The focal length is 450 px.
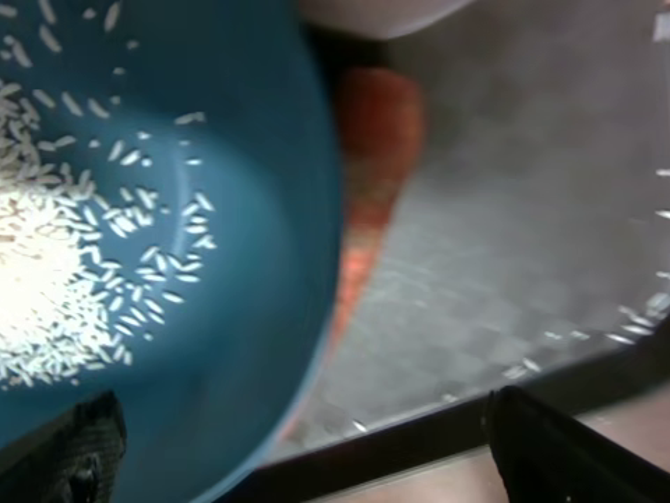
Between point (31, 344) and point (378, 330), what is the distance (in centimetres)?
12.0

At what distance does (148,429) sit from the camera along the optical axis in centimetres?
14.5

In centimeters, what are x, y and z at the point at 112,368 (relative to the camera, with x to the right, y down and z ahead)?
(-7.8, 4.1, 15.3)

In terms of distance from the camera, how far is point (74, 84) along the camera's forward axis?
11.4 cm

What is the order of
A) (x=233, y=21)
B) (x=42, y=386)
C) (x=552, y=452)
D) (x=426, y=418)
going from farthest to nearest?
(x=426, y=418)
(x=42, y=386)
(x=233, y=21)
(x=552, y=452)

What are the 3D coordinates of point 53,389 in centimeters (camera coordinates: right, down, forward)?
(-10.1, 5.0, 15.5)

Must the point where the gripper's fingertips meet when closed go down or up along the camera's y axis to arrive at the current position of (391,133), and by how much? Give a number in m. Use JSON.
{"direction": "up", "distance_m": 0.063}

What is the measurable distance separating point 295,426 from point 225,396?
1.95 inches

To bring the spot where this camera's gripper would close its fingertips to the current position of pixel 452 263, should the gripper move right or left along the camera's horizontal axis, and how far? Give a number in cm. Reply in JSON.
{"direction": "right", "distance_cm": 4.6}

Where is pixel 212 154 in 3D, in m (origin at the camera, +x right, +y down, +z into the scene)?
(-0.034, -0.027, 0.122)

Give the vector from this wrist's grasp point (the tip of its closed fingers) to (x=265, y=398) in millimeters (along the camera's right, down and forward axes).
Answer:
(-11, 7, 30)

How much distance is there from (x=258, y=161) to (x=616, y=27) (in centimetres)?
10.0

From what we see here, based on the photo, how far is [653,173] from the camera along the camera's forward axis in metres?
0.141

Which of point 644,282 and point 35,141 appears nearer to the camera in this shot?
point 35,141

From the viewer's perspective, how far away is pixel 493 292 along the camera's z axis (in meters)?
0.155

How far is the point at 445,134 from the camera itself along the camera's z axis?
0.132 metres

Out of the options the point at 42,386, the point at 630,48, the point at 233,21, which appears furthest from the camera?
the point at 42,386

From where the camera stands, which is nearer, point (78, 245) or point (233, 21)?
point (233, 21)

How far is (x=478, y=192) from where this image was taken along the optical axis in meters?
0.139

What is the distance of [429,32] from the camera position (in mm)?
120

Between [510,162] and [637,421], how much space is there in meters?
0.128

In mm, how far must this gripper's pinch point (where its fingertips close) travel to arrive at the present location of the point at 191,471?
58

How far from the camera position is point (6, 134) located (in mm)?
118

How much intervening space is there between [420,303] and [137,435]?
10.4cm

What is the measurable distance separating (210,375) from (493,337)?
9.8cm

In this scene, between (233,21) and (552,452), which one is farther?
(233,21)

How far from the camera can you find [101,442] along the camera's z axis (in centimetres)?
8.4
